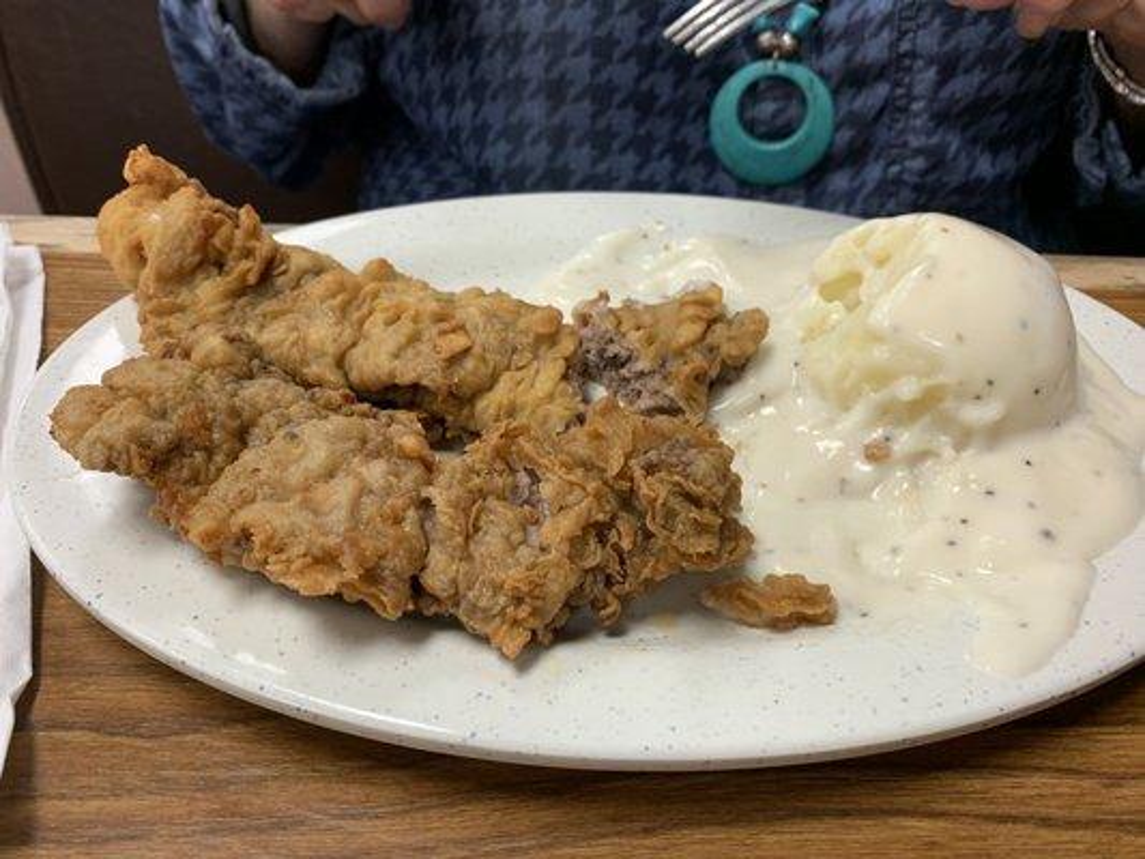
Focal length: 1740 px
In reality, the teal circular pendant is 4.4 centimetres wide.
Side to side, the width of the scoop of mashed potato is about 7.8 centimetres.
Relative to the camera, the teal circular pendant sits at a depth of 60.1 centimetres.
